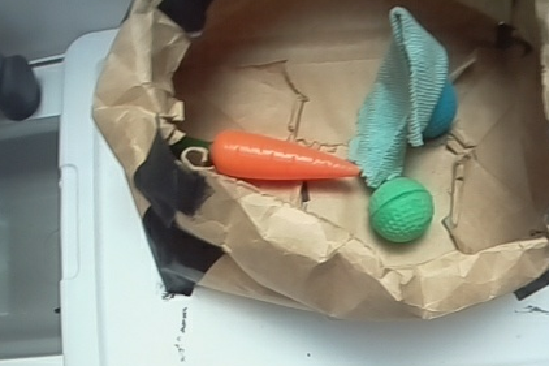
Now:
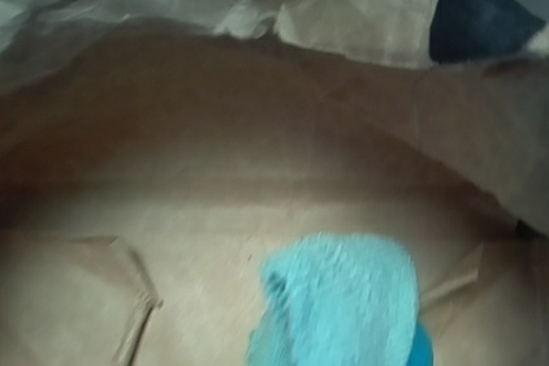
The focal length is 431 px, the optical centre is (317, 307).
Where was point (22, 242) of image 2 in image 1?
[227, 73]
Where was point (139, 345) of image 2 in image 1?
[299, 120]
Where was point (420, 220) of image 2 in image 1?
[445, 45]
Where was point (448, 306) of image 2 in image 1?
[462, 85]
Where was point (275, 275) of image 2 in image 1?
[396, 11]
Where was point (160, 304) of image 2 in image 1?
[308, 99]
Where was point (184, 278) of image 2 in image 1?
[319, 85]
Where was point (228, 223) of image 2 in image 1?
[341, 54]
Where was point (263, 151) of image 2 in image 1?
[359, 13]
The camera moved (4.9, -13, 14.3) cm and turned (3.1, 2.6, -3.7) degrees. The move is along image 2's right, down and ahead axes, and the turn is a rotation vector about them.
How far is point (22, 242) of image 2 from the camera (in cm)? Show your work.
Same point in image 1: (227, 73)
Lens distortion: too large to triangulate
Depth: about 16.3 cm
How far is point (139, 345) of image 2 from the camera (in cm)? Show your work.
Same point in image 1: (299, 120)
Lens distortion: small
Without the rotation = (299, 120) rotated by (-3.1, -2.6, 3.7) degrees = (291, 145)
Disparity in y = 145 - 345 = -200 px
Pixels from centre = 145 - 307 = -162 px
Depth = (focal length * move down - pixels from centre * move ahead) / disparity = (431 * (-13) - (-162) * 14.3) / (-200) = (-5603 - (-2316.6)) / (-200) = -3286.4 / (-200) = 16.4 cm
